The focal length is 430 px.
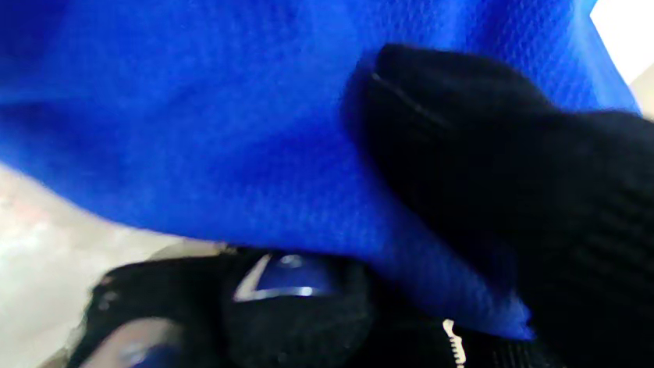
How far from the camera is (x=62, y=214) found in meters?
0.156

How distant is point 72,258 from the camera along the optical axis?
0.557 feet

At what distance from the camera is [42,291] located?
0.565ft

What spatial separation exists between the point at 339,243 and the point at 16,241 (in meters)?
0.120

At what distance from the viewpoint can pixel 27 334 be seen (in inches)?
7.13

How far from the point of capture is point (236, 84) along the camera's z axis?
0.107 m

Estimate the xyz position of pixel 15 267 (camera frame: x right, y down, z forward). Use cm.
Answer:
(-10.3, 2.9, 15.9)

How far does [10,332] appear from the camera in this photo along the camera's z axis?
0.176m

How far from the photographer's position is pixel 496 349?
9.6 cm

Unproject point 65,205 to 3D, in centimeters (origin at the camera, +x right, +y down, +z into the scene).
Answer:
(-8.5, 0.7, 15.5)

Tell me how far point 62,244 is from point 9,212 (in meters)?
0.022

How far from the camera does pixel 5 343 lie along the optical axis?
0.178 m

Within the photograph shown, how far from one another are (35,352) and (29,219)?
2.91 inches

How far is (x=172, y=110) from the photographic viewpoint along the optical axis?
0.110 m

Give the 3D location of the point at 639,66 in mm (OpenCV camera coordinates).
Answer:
(321, -122, 400)
